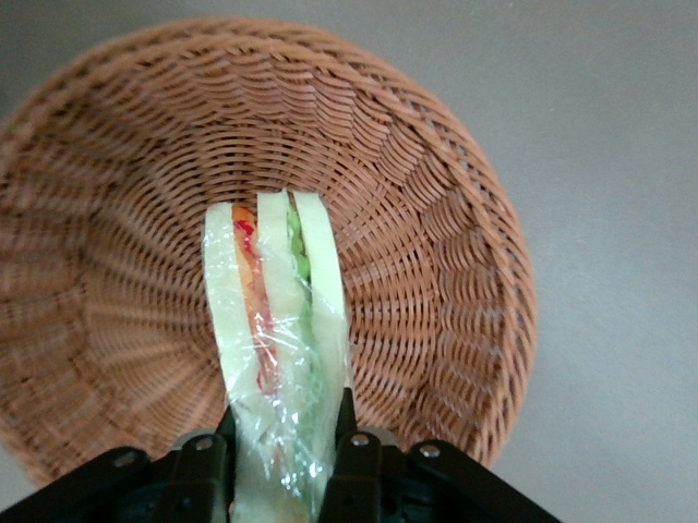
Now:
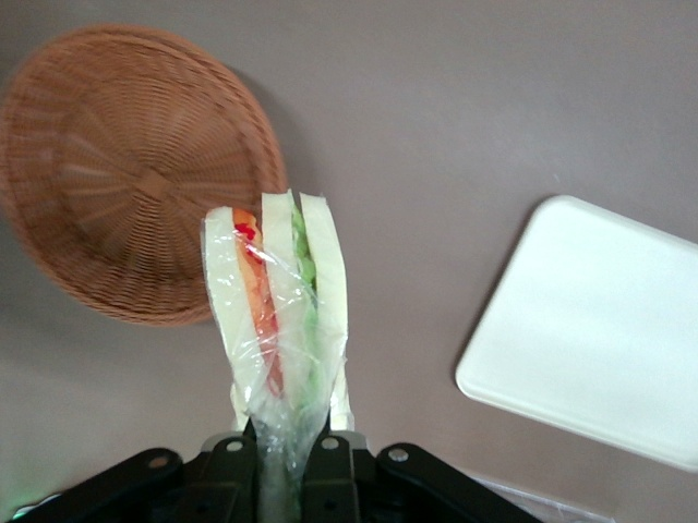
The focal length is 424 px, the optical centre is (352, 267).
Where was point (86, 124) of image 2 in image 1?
[189, 166]
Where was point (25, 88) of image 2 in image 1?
[122, 75]
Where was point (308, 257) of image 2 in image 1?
moved
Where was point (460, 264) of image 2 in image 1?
out of view
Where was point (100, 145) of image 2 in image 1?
[195, 209]
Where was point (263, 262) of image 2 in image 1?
moved
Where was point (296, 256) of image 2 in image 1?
moved
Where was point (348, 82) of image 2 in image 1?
[644, 293]
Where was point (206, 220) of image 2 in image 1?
moved
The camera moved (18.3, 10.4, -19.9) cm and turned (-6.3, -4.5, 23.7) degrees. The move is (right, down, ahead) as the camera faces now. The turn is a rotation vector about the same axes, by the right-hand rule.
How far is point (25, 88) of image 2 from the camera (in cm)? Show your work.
Match in image 1: (122, 75)
Lens distortion: small
Without the rotation = (122, 75) rotated by (6.3, 4.5, -23.7) degrees = (88, 132)
Disparity in x = 88 - 25 = 63 px
Pixels from centre = 88 - 352 = -264 px
Depth = (focal length * move right - pixels from centre * move ahead) / disparity = (424 * 18.3 - (-264) * (-19.9)) / 63 = (7759.2 - 5253.6) / 63 = 2505.6 / 63 = 39.8 cm
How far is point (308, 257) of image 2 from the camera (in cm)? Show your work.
Match in image 1: it moved, so can't triangulate
Depth by eye: about 15.1 cm
